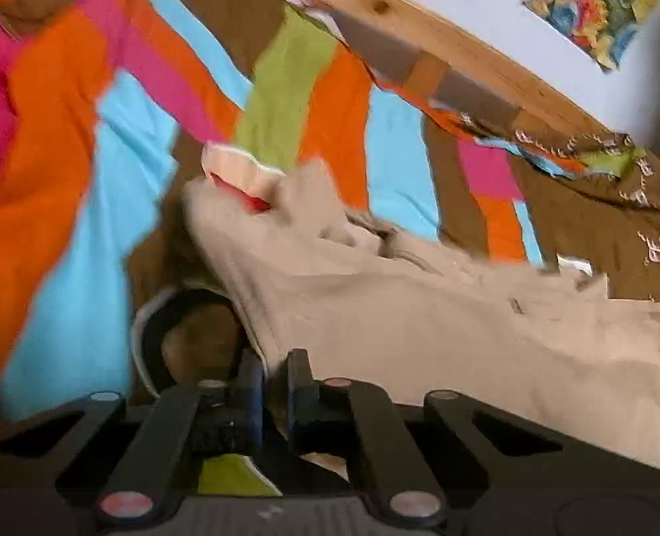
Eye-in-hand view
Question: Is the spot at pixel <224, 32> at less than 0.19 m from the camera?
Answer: No.

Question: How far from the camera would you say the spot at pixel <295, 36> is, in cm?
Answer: Approx. 49.8 cm.

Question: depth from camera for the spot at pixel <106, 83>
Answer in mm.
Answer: Approx. 294 mm.

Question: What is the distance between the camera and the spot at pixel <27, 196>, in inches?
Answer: Approx. 7.9 in.

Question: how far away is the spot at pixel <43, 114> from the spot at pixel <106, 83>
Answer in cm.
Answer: Approx. 8.6 cm.

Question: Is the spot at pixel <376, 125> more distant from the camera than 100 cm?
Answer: No.

